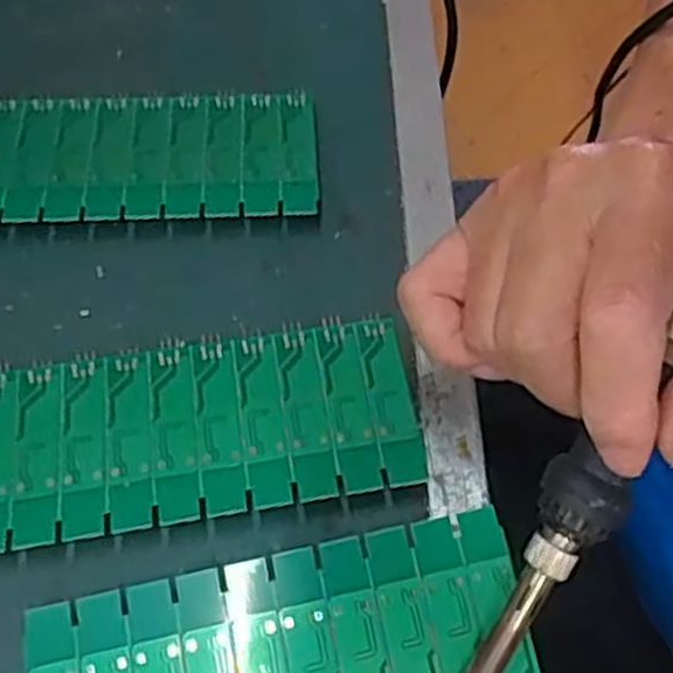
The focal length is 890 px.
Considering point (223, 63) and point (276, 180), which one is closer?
point (276, 180)

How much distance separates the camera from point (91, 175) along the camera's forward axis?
0.331 meters

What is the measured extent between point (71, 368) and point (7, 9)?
177 mm

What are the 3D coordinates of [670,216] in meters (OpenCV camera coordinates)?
(0.080, -0.029, 0.209)

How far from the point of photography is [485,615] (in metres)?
0.262

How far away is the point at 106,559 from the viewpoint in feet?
0.924

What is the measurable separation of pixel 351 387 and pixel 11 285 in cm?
12.8

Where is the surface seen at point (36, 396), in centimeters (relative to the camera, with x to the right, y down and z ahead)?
(-9.7, 1.9, 29.8)

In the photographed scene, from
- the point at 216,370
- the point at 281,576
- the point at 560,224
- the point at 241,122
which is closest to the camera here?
the point at 560,224

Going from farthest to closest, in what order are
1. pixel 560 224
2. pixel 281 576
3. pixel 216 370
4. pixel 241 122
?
1. pixel 241 122
2. pixel 216 370
3. pixel 281 576
4. pixel 560 224

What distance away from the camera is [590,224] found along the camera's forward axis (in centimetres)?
22.2

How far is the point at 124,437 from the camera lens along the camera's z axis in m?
0.288

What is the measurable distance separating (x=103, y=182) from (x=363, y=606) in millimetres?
177

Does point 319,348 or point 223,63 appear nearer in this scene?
point 319,348

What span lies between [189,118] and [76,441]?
0.135m

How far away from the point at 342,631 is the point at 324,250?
13.7 cm

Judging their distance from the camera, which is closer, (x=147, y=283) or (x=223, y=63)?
(x=147, y=283)

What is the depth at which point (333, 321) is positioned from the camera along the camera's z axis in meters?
0.315

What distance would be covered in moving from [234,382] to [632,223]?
0.144 meters

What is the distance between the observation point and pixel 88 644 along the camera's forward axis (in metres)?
0.259

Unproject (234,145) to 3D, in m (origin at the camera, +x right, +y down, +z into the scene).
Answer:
(-0.039, -0.073, 0.343)

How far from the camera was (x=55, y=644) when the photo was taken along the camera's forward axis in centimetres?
25.8

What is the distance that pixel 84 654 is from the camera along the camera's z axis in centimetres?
25.7
